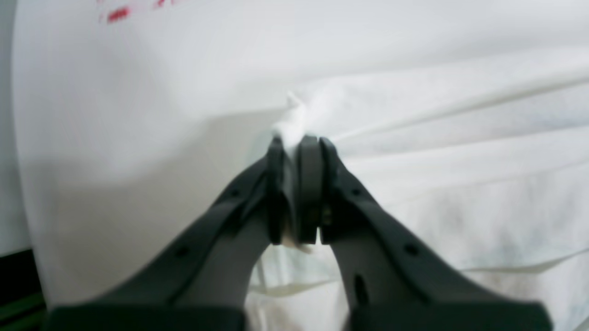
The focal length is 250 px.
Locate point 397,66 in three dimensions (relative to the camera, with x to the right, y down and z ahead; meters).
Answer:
(0.066, -0.069, 0.169)

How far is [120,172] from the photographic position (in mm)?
236

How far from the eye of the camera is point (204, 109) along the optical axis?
8.56 inches

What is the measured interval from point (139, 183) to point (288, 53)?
7.01 inches

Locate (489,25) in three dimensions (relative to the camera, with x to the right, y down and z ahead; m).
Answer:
(0.116, -0.088, 0.151)

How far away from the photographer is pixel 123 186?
23.5cm

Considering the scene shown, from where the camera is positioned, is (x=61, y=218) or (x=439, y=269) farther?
(x=61, y=218)

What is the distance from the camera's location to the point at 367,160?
15.7 cm

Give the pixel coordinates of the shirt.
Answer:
(437, 138)

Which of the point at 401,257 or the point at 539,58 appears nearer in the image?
the point at 401,257

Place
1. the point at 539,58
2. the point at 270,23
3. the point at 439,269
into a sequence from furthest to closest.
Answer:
the point at 270,23, the point at 539,58, the point at 439,269

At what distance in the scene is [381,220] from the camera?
71 millimetres

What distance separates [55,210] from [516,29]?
1.378ft

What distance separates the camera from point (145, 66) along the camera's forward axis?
23.0cm

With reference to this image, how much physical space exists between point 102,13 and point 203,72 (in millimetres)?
124

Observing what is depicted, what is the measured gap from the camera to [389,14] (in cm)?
16.9

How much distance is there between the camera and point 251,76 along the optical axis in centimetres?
20.5

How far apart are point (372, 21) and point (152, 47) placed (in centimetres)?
19.5
